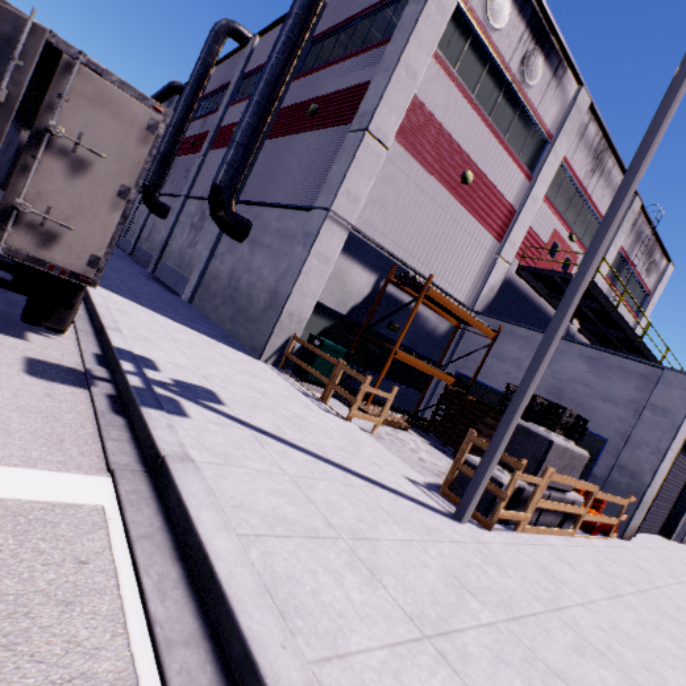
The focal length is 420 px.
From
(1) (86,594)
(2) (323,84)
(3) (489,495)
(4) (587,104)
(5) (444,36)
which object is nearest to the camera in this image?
(1) (86,594)

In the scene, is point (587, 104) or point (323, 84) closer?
point (323, 84)

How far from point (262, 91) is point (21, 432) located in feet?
49.9

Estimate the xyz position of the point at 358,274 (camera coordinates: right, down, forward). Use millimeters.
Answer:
(550, -2235, 13959)

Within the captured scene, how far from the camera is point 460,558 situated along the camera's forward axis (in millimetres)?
5160

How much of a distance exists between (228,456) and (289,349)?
7.96m

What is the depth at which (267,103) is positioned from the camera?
51.6 ft

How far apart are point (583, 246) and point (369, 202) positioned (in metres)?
13.7

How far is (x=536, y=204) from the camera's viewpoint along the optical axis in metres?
17.7

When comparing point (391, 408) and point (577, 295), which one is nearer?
point (577, 295)

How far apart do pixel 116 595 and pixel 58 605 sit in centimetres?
34

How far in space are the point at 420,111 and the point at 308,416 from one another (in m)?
10.5

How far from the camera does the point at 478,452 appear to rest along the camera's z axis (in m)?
12.4

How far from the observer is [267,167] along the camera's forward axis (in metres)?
17.5

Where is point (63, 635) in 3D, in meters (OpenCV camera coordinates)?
(-1.57, 1.65, 2.36)

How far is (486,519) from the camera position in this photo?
682cm

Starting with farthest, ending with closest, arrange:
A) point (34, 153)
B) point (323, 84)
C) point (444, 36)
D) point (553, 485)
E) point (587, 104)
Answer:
point (587, 104) → point (323, 84) → point (444, 36) → point (553, 485) → point (34, 153)

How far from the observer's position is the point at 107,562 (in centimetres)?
300

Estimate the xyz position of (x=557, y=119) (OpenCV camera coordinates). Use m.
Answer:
(8.70, -9.01, 17.14)

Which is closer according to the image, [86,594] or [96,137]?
[86,594]

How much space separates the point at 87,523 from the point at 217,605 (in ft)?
4.23

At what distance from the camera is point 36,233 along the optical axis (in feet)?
19.4

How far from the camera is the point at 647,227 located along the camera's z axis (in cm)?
2418
